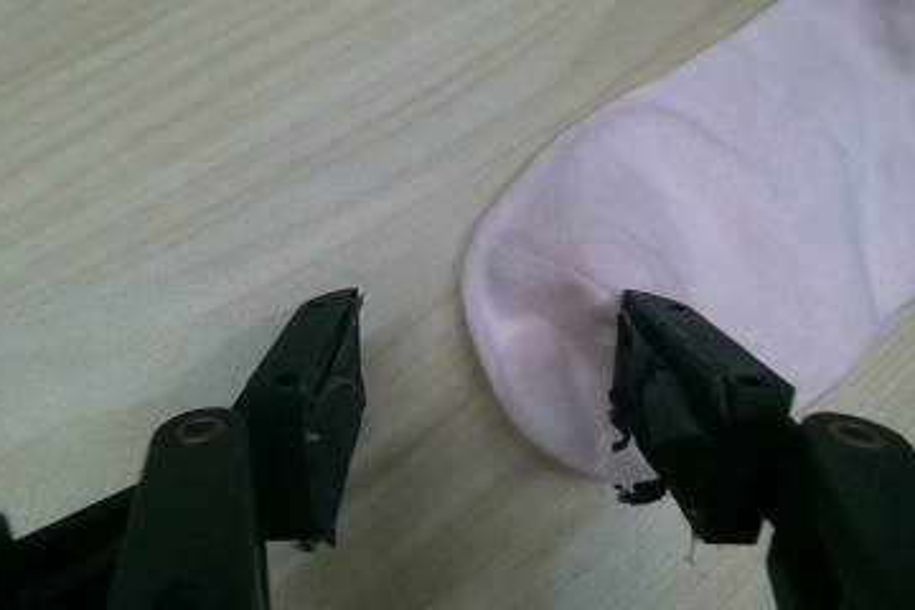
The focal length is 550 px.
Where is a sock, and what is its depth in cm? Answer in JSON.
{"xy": [758, 194], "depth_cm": 13.3}
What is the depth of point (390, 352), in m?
0.117
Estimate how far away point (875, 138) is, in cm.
14.4
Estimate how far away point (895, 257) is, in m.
0.136
